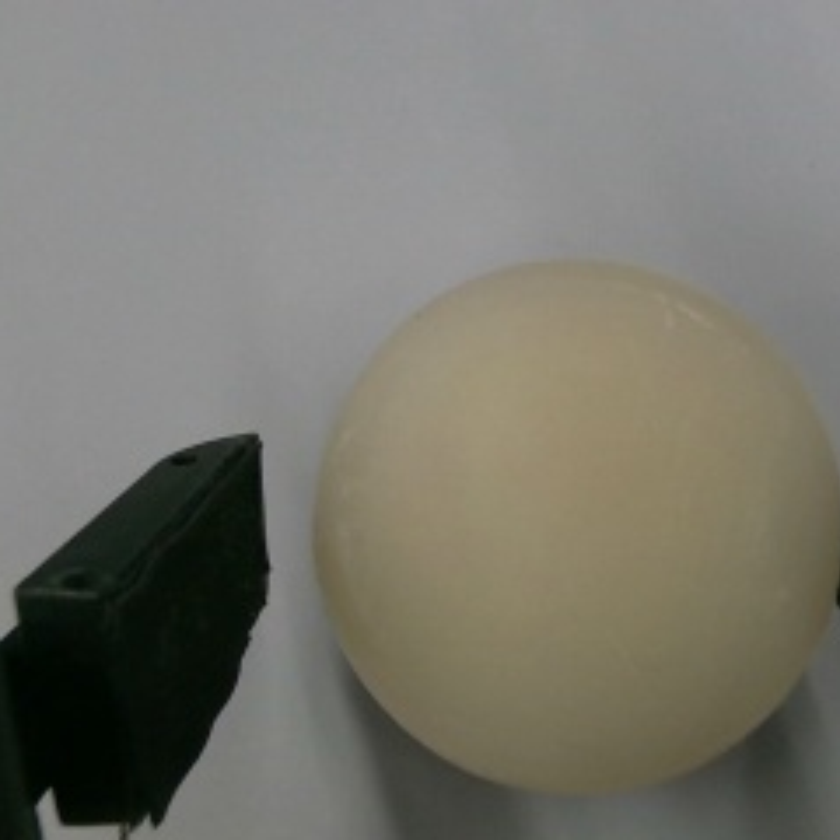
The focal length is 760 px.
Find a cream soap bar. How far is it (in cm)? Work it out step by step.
Pixel: (579, 526)
Edges: (556, 788), (603, 265)
Size in pixels = √((603 - 556)² + (788 - 265)²) = 525 px
True size ≈ 6.2 cm
Depth = focal length × true size / size in pixels = 760 × 6.2 / 525 = 9.0 cm
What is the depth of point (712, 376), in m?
0.090
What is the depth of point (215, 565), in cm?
7.7
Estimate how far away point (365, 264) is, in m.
0.137
